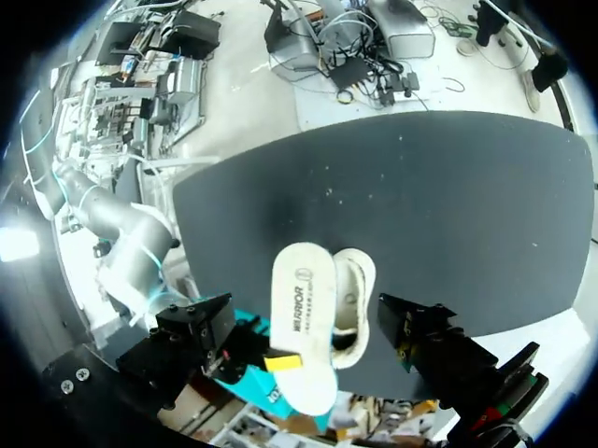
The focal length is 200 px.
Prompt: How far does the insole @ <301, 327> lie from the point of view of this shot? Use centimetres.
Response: about 18.3 centimetres

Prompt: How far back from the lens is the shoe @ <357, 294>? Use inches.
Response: about 11.1 inches

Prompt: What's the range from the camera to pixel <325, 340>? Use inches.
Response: about 6.7 inches

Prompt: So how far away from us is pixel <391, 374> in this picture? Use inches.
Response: about 13.7 inches

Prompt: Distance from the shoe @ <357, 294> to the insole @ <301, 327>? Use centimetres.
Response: about 13.0 centimetres

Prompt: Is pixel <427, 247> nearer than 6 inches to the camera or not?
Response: no

